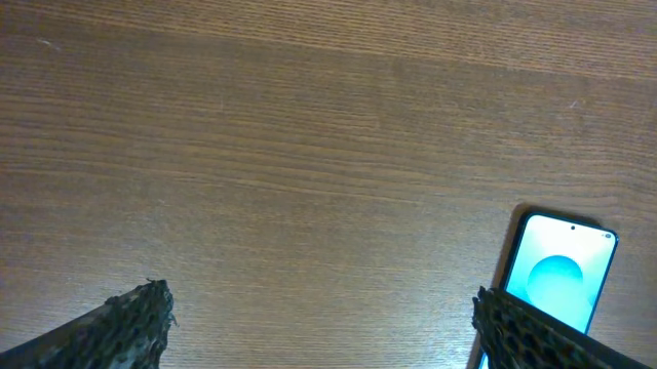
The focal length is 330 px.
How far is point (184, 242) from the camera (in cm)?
24.8
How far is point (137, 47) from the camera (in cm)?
23.2
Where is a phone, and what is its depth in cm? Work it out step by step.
Position in the image: (565, 247)
Endpoints: (510, 251), (602, 283)
Apparent size = √((602 − 510)² + (283 − 251)²) = 97 px
Physical size ≈ 7.8 cm
Depth = focal length × physical size ÷ apparent size = 330 × 7.8 ÷ 97 = 26.5 cm
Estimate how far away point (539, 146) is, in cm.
25.5
